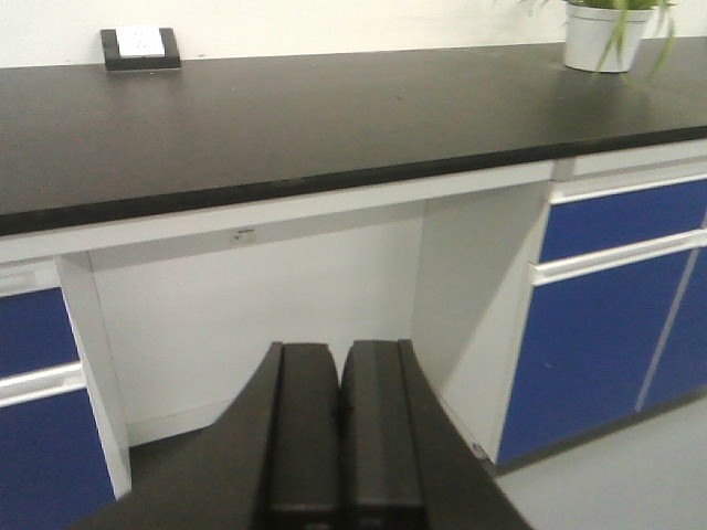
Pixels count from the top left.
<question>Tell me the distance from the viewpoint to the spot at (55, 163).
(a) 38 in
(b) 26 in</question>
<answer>(b) 26 in</answer>
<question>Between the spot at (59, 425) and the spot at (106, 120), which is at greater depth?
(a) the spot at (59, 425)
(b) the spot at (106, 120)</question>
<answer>(b) the spot at (106, 120)</answer>
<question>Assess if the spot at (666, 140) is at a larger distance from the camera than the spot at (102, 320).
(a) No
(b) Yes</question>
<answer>(a) No</answer>
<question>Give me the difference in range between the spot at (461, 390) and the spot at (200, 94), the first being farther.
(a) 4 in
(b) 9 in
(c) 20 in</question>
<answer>(b) 9 in</answer>
